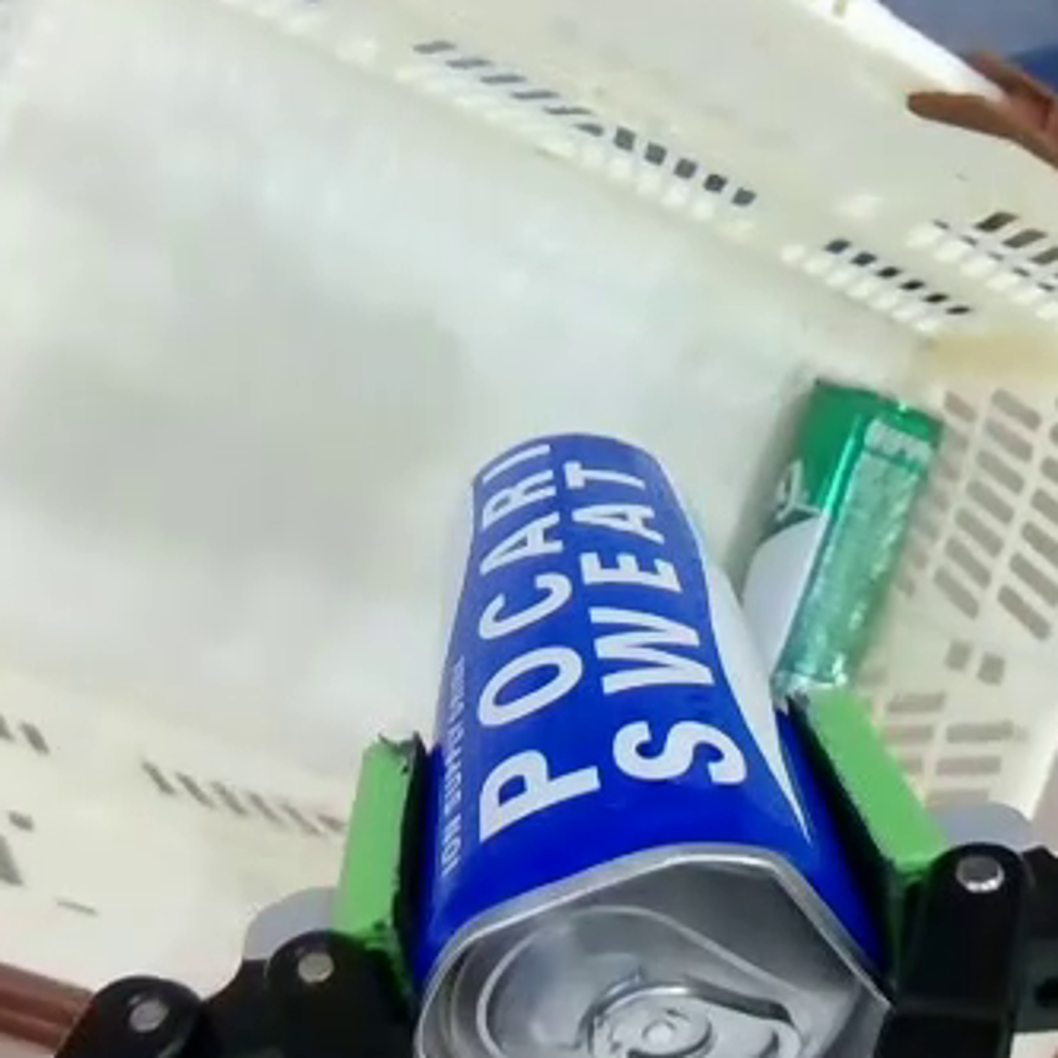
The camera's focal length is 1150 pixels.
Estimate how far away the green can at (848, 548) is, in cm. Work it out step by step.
Actual span ≈ 5.1 cm
Edge pixels: (766, 520), (895, 565)
Span in the image = sqrt((895 - 766)^2 + (565 - 520)^2) = 137 px
Depth = focal length * actual span / span in the image = 1150 * 5.1 / 137 = 42.8 cm
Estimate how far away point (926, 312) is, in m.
0.42
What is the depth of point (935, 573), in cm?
41.0
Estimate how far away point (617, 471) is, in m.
0.18
